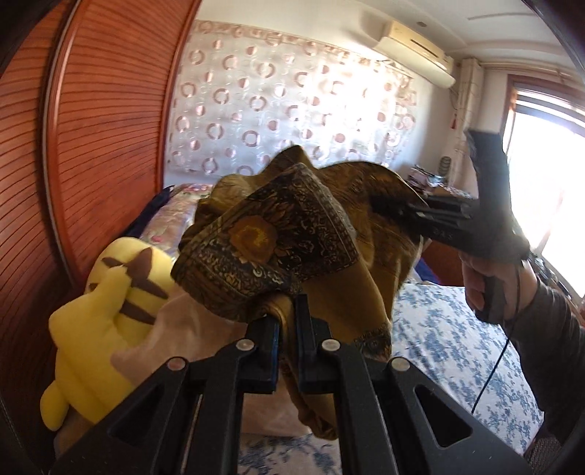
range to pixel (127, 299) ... 30.9 centimetres
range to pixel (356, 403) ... 4.7 centimetres
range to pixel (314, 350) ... 7.6 centimetres
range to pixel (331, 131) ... 180.4 centimetres
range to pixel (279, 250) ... 11.8 centimetres
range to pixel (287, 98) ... 161.1 centimetres
